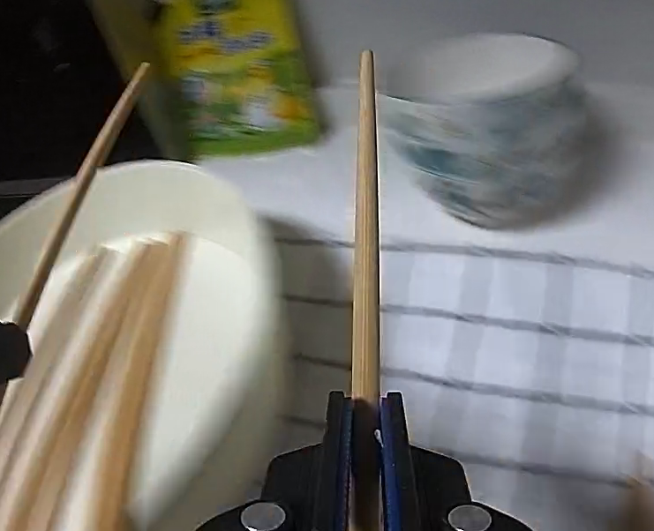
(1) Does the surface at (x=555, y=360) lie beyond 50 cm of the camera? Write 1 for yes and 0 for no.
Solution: 0
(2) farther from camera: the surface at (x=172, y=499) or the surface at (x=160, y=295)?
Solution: The surface at (x=160, y=295)
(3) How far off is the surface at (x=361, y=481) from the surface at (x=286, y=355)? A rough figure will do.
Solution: 21 cm
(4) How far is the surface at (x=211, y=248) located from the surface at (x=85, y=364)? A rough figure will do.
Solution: 11 cm
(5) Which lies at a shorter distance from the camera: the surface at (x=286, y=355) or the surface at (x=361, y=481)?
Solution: The surface at (x=361, y=481)
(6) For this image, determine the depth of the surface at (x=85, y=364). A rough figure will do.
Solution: 32 cm
